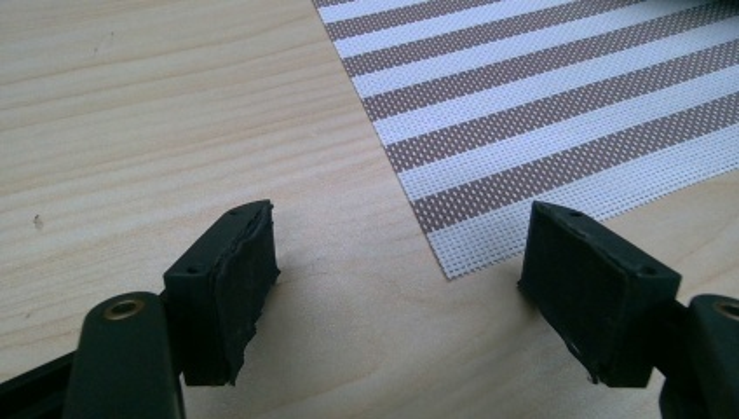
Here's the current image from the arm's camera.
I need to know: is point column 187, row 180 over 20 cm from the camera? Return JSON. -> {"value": false}
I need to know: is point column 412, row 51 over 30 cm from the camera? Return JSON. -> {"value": false}
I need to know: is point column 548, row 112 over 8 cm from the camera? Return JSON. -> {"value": true}
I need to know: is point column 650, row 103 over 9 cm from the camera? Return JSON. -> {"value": true}
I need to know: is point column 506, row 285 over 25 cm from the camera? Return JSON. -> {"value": false}
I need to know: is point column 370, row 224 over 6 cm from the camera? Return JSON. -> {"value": true}
